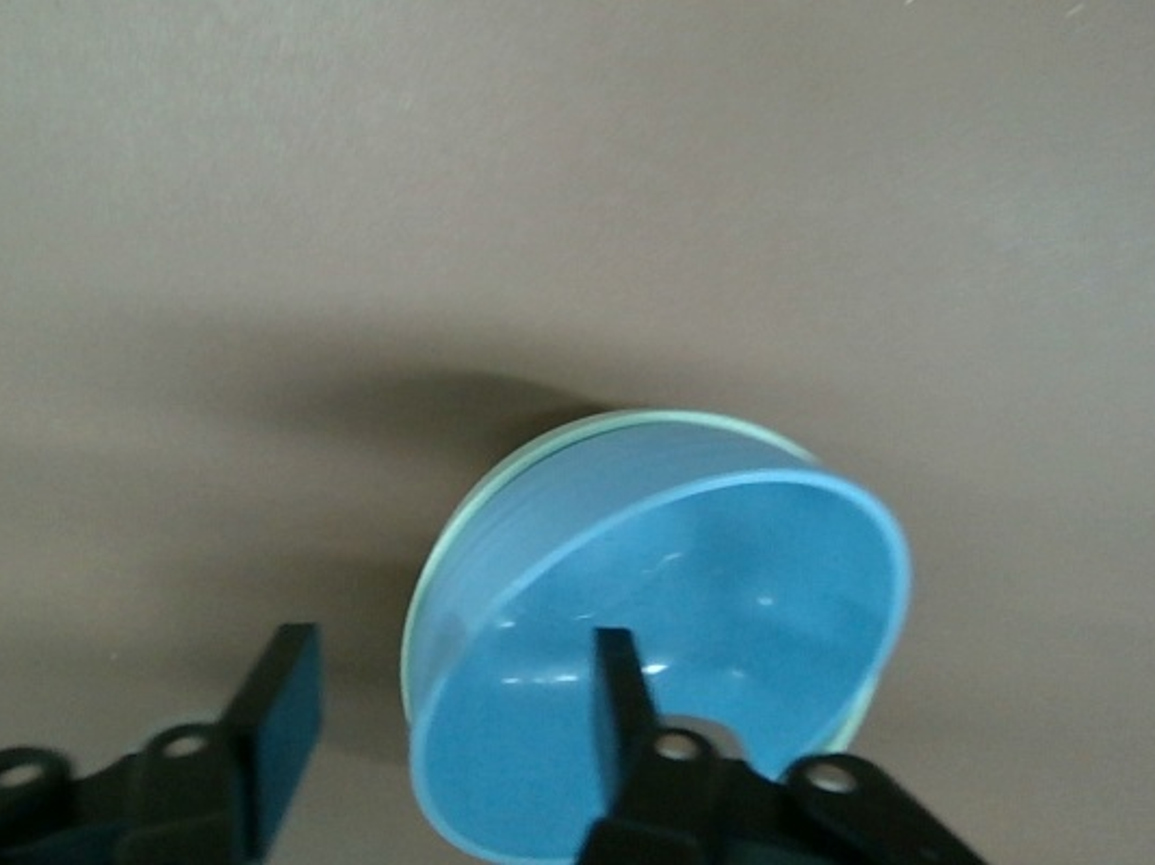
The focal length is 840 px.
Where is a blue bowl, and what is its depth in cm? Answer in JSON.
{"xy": [690, 530], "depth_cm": 26.4}
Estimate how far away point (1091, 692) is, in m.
0.318
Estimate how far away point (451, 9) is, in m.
0.241
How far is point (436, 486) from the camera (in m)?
0.264
